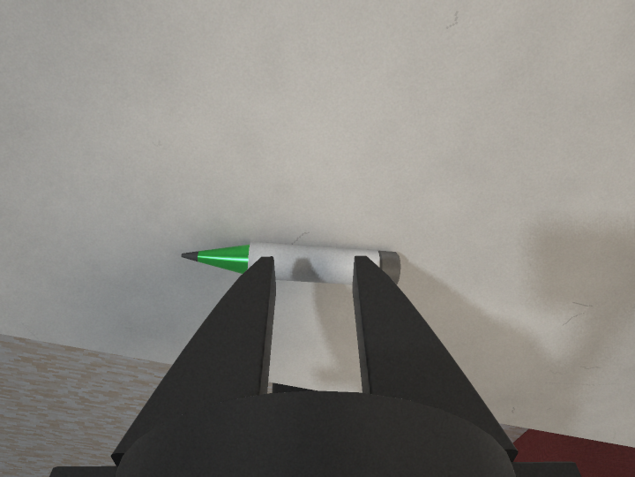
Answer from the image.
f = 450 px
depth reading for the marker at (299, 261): 175 mm
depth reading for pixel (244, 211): 175 mm
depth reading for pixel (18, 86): 144 mm
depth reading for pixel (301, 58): 140 mm
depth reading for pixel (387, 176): 166 mm
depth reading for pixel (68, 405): 1582 mm
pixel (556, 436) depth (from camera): 1630 mm
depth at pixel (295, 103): 149 mm
